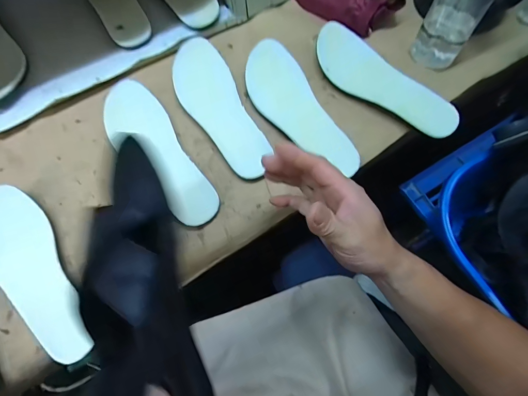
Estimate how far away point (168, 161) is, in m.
0.420
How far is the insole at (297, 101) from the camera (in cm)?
43.9
